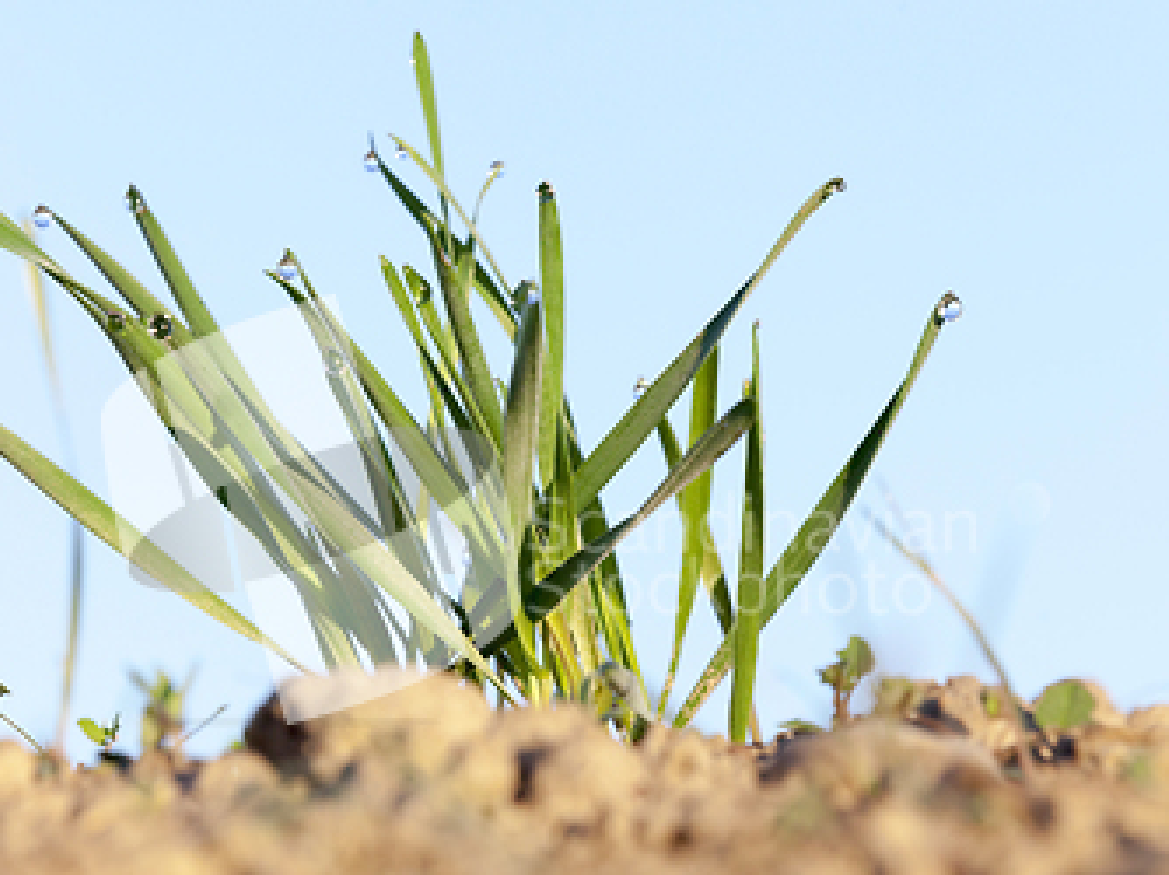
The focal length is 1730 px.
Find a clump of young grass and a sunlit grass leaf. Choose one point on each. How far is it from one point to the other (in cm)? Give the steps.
Clump of young grass: pixel (439, 460), depth ≈ 19.9 cm
Sunlit grass leaf: pixel (820, 519), depth ≈ 20.8 cm
Offset in the image plane ≈ 4.6 cm
Depth offset = 20.8 − 19.9 = 0.9 cm
Straight-line distance = √(offset in the image plane² + depth offset²) = √(4.6² + 0.9²) = 4.7 cm
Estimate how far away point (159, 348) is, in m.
0.19
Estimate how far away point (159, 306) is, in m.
0.20
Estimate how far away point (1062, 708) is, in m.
0.17
